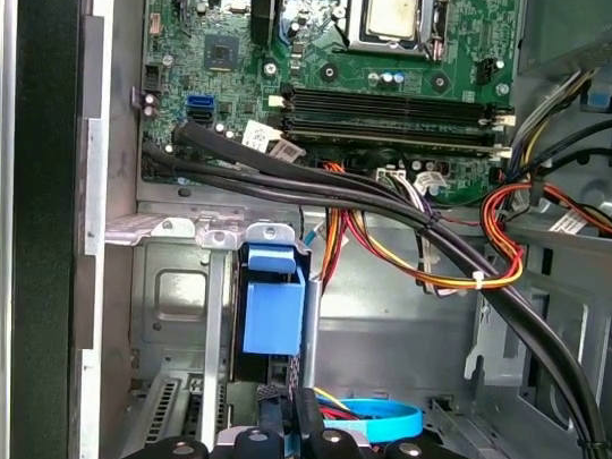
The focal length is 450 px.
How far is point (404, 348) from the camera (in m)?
0.330
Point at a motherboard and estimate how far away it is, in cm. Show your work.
Location: (366, 60)
Opposite edges: (146, 58), (511, 79)
Size in the image = sqrt((511 - 146)^2 + (79 - 58)^2) = 366 px
Physical size ≈ 24.3 cm
Depth = focal length * physical size / size in the image = 450 * 24.3 / 366 = 29.9 cm
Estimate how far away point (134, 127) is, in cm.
28.6
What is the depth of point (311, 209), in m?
0.251
